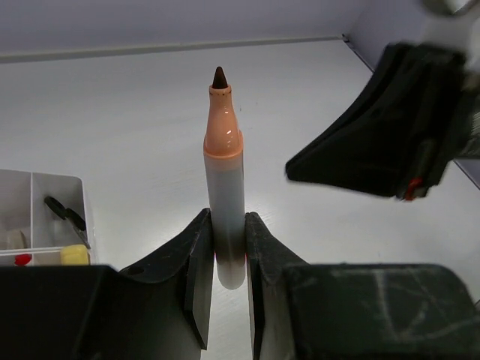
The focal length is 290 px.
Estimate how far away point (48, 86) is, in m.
0.492
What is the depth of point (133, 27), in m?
0.589
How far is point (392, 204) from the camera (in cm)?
56.3
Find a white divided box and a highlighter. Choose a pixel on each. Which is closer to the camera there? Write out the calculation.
White divided box: pixel (27, 190), depth: about 32.9 cm
Highlighter: pixel (223, 138), depth: about 9.8 cm
Depths: 9.8 < 32.9
Closer to the camera: highlighter
